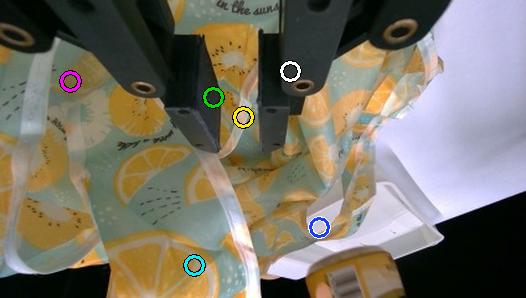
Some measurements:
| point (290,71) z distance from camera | 6.3 cm. |
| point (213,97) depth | 9.1 cm. |
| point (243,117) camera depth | 17.6 cm. |
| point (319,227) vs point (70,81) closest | Point (70,81). |
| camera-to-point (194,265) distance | 12.2 cm. |
